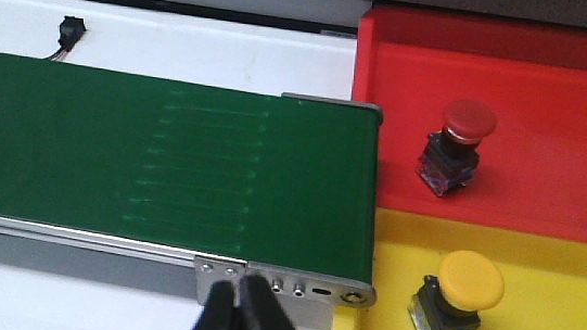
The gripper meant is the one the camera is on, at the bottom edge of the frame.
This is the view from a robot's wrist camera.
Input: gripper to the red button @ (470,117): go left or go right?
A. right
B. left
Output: A
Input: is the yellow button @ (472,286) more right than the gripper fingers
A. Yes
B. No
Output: A
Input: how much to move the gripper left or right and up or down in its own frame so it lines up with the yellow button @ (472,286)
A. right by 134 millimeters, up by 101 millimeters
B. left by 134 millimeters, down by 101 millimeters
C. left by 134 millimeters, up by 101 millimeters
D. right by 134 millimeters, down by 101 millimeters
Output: D
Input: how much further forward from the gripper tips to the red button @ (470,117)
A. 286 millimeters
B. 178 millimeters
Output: A
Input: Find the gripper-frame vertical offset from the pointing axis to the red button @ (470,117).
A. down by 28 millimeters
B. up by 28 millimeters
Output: A
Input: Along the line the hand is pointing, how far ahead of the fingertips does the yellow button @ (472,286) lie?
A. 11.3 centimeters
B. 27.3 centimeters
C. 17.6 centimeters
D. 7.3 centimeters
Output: C
